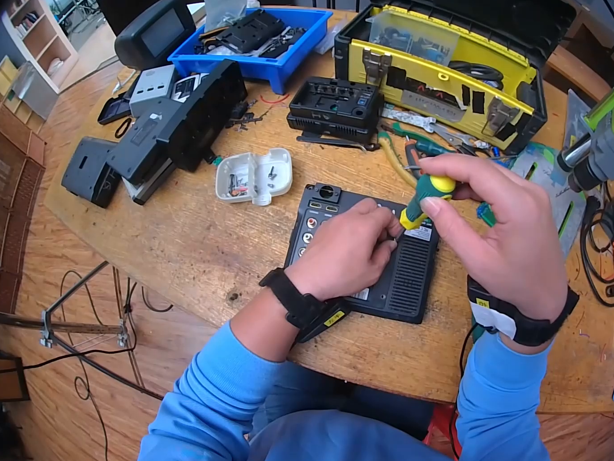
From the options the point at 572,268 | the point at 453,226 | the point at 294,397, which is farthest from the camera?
the point at 294,397

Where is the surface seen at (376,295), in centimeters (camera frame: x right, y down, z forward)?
(8.6, 8.3, 33.2)

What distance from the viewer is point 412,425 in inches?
18.37

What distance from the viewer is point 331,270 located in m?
0.263

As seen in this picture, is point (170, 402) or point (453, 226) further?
point (170, 402)

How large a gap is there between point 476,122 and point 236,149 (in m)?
0.408

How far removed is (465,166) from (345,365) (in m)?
0.292

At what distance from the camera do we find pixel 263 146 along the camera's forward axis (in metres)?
0.452

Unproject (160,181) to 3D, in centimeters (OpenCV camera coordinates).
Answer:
(-27.4, -9.1, 45.2)

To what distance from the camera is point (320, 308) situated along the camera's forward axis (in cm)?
26.9

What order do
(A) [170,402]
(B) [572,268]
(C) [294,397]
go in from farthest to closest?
(C) [294,397] → (B) [572,268] → (A) [170,402]

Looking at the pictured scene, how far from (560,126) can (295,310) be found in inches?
27.11

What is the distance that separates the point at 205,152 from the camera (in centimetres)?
45.9

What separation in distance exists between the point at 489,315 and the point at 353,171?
0.291 meters

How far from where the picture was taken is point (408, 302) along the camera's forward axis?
314 mm

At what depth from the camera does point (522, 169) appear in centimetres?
34.8

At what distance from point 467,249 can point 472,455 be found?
0.239 meters

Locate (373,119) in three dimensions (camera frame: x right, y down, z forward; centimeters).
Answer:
(9.8, -17.6, 39.9)

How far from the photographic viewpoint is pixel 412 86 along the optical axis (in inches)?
14.74

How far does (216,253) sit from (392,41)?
17.65 inches

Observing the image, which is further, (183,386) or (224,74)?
(224,74)

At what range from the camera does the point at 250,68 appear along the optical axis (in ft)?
1.405

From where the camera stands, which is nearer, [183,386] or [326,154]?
[183,386]
